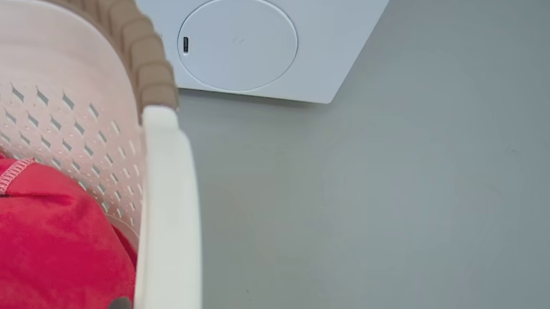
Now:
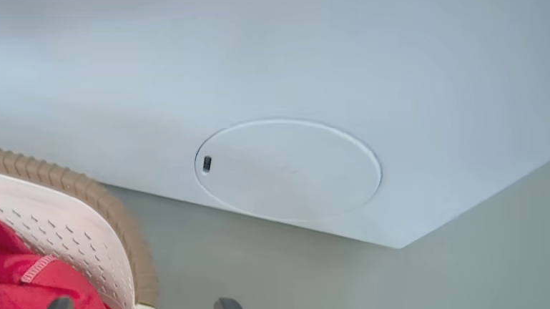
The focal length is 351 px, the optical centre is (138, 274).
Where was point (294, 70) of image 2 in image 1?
out of view
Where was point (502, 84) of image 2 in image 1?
out of view
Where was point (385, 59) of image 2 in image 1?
out of view
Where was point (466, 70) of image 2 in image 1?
out of view
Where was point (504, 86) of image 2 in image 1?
out of view
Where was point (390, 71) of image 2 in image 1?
out of view
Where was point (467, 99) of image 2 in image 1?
out of view
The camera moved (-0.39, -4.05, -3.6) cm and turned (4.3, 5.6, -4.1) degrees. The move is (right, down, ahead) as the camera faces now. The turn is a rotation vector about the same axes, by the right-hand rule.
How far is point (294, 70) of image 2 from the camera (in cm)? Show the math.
In image 1: out of view, so can't triangulate
Estimated depth ≈ 19.5 cm
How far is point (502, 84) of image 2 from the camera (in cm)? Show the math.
In image 1: out of view, so can't triangulate
Estimated depth ≈ 16.8 cm
